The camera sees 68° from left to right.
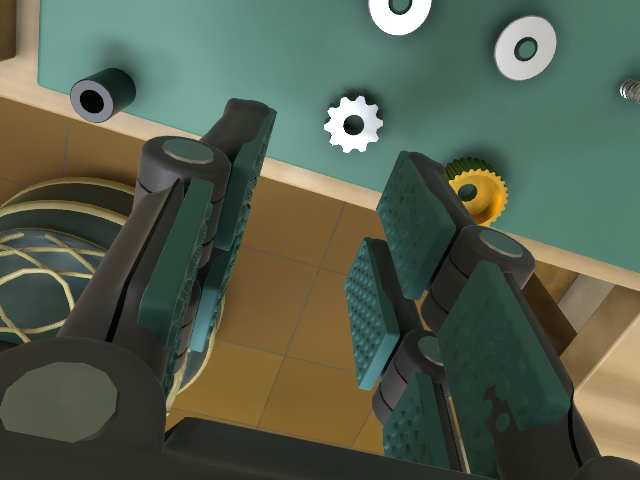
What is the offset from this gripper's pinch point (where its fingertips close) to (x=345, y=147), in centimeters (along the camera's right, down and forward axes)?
(1.3, -3.7, 7.0)

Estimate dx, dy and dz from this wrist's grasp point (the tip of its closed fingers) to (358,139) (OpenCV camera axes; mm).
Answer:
(18, -40, 68)

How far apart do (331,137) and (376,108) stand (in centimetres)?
2.2

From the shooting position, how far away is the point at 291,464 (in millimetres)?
42

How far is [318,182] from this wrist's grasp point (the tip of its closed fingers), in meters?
0.095

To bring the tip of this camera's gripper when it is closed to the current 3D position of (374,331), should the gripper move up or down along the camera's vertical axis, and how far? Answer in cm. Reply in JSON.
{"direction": "down", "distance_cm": 2.5}

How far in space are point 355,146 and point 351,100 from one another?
1.9cm

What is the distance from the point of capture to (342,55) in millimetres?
188

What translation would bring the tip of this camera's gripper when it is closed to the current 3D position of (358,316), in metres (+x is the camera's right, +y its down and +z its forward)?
(0.013, 0.023, 0.003)

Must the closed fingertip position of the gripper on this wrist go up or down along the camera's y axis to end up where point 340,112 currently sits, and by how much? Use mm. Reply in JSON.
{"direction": "up", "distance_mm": 50}

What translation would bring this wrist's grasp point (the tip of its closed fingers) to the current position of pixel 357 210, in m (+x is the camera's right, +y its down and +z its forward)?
(0.086, -0.065, 0.931)

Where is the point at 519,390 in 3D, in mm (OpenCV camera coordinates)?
(27, 21, 64)

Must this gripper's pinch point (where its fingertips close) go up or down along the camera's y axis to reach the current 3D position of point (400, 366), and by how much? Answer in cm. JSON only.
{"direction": "down", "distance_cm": 3.0}

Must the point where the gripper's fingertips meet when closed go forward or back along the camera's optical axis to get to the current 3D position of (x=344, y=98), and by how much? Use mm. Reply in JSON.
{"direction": "forward", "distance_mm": 60}

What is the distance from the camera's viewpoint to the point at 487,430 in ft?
0.225

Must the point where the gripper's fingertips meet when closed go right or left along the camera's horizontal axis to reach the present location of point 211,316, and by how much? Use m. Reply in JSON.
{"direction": "left", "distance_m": 0.023}

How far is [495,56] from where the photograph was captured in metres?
0.178

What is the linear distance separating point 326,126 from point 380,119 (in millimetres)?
22

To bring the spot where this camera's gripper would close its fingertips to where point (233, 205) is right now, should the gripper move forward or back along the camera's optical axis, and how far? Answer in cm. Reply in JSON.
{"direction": "back", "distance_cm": 3.5}

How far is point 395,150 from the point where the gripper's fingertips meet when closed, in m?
0.093
